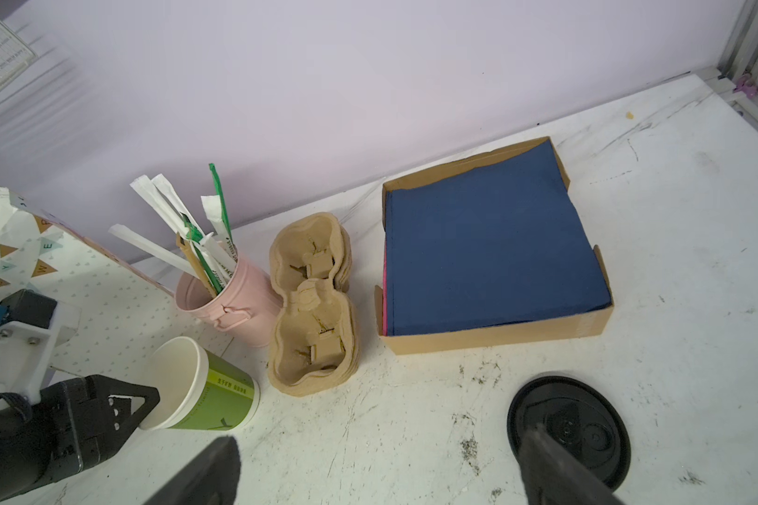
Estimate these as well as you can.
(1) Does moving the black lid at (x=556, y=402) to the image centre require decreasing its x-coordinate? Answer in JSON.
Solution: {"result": "yes"}
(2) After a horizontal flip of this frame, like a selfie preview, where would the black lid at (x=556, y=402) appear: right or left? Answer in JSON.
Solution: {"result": "left"}
